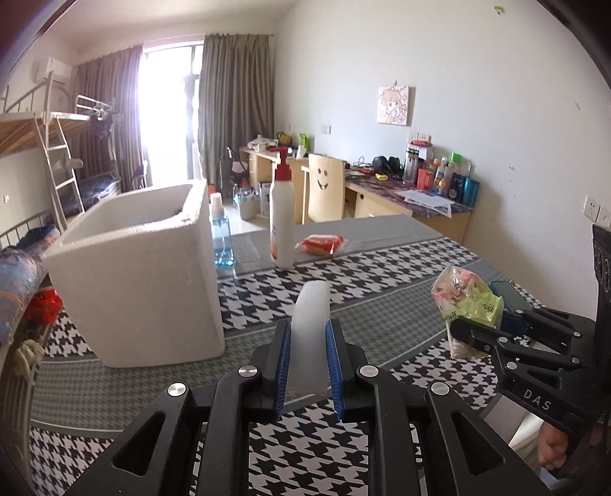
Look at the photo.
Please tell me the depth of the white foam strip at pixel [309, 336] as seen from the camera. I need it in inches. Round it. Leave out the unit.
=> 5
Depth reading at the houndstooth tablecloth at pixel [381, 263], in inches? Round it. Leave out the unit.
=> 17
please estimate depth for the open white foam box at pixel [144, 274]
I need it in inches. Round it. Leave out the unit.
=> 6
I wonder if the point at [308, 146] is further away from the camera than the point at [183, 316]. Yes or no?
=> yes
